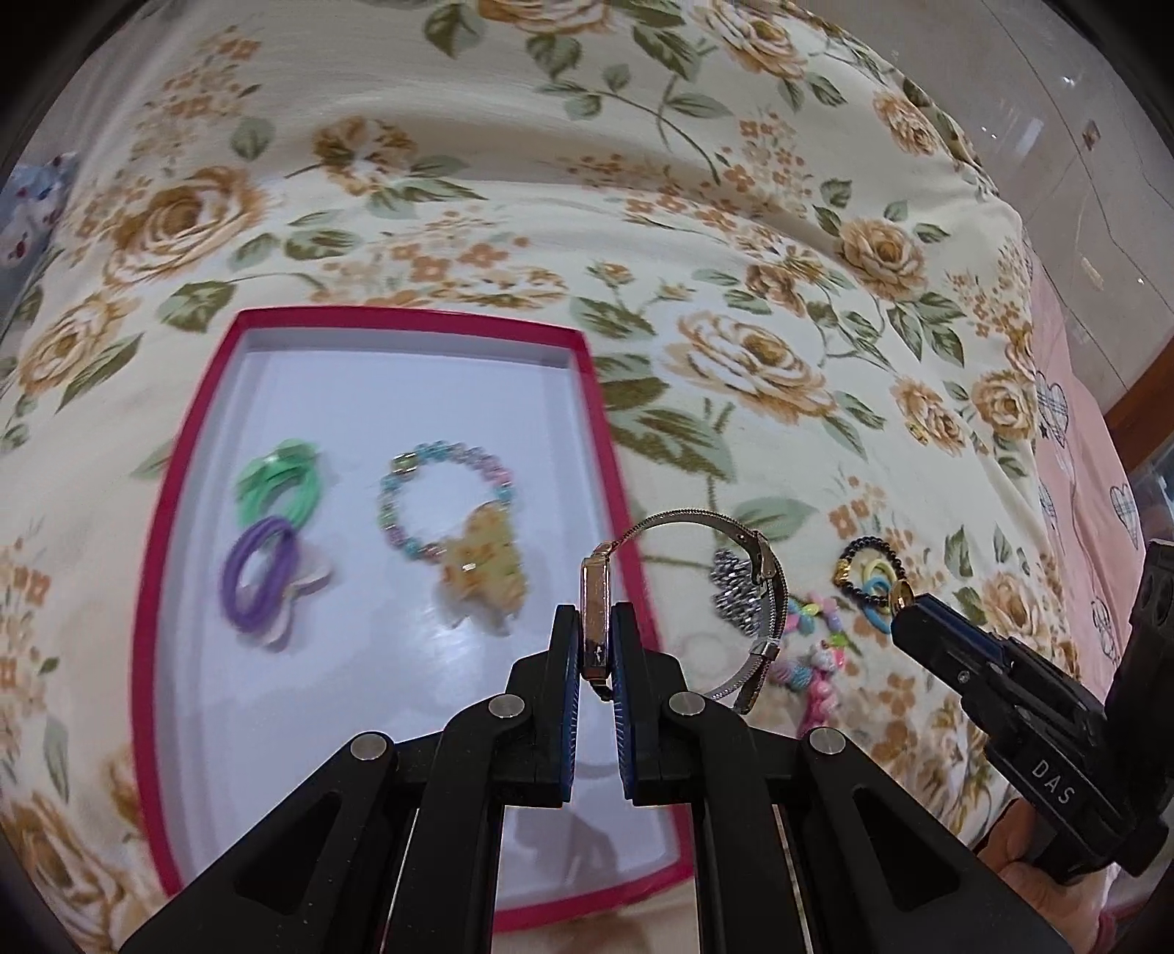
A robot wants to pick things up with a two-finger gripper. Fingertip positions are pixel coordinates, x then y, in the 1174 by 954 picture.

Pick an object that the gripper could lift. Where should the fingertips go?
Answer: [[417, 586], [535, 563]]

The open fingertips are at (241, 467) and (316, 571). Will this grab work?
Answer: No

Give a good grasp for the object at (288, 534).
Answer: [[216, 649], [313, 506]]

